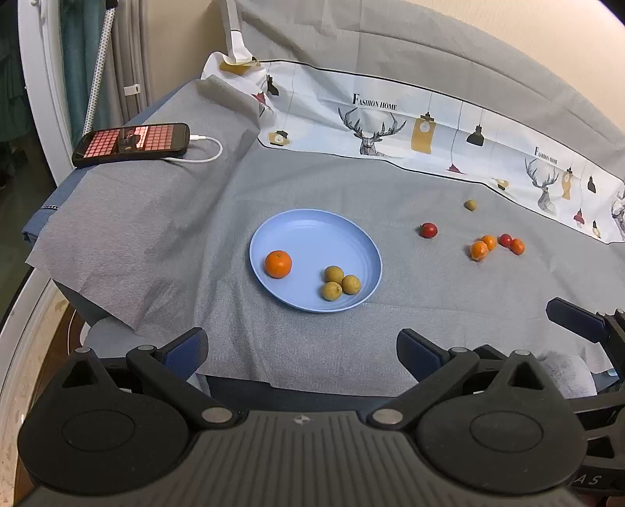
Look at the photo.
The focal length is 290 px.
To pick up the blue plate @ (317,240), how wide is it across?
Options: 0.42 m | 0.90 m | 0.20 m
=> 0.20 m
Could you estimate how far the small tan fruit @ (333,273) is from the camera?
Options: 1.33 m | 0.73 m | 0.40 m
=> 0.40 m
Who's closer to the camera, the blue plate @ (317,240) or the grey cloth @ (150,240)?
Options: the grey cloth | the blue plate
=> the grey cloth
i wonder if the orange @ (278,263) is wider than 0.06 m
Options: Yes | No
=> No
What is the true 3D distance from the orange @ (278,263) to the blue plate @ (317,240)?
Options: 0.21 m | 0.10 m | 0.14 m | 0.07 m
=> 0.10 m
